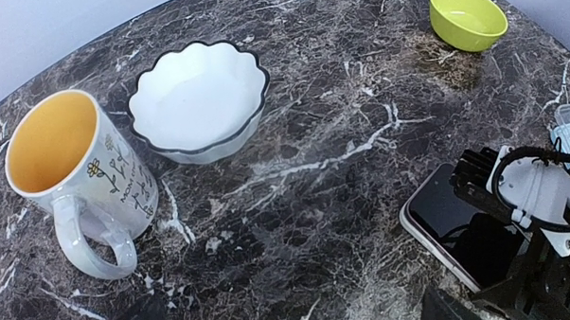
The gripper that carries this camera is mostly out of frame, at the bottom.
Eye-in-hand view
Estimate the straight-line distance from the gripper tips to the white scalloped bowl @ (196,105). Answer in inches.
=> 10.7
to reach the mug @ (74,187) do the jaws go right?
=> no
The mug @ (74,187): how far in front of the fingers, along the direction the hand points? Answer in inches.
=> 3.2
